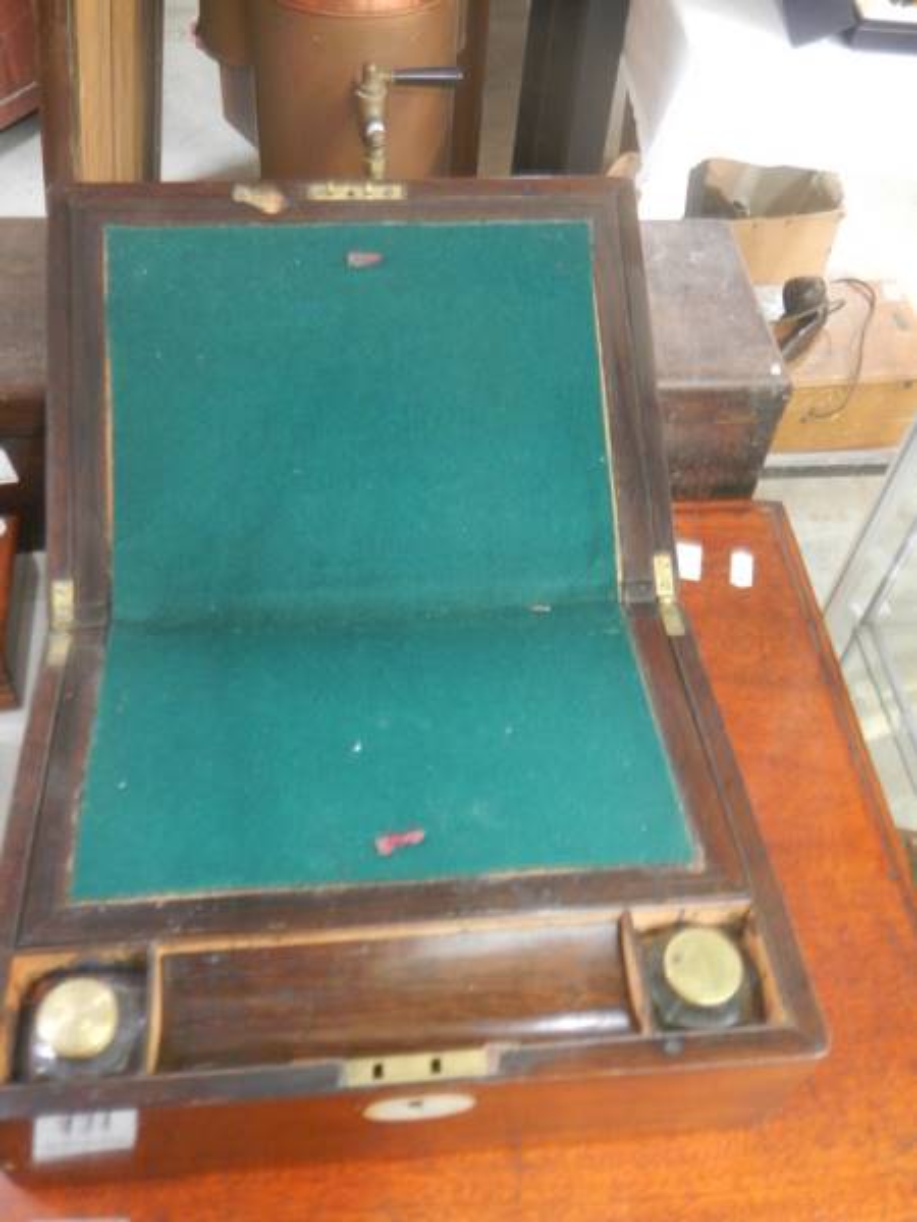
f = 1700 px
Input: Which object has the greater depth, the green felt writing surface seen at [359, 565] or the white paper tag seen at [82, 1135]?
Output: the green felt writing surface
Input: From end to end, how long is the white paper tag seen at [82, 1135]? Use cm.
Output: 3.6 cm
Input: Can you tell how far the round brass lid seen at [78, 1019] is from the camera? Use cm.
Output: 58.2 cm
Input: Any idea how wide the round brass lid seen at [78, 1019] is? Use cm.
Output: 3.0 cm
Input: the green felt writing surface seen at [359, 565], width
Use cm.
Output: 20.9 cm
